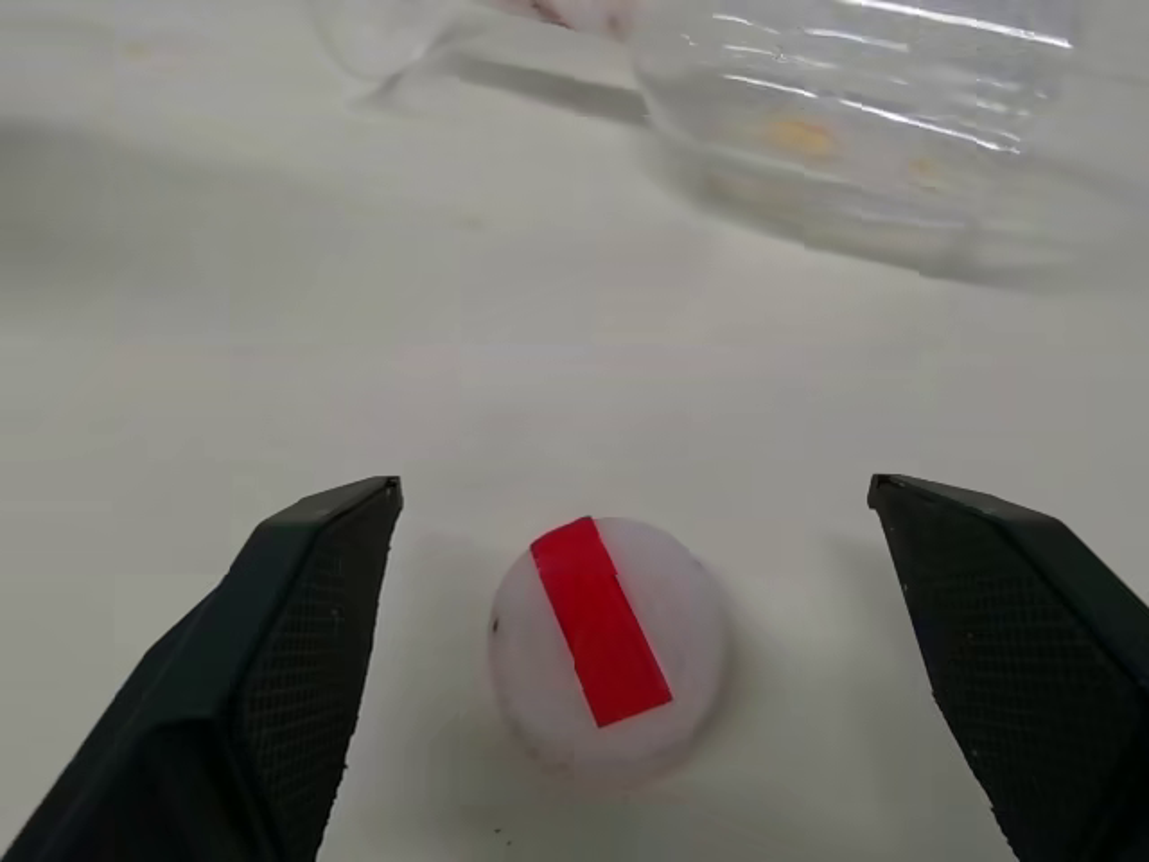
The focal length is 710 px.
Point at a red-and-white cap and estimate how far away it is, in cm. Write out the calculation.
Pixel: (605, 647)
Opposite edges: (607, 519), (607, 778)
Span in the image = 778 − 519 = 259 px
Physical span ≈ 3.5 cm
Distance from the camera = focal length × physical span / span in the image = 710 × 3.5 / 259 = 9.6 cm
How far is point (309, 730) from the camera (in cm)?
6.9
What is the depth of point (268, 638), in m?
0.06
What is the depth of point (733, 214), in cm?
19.0
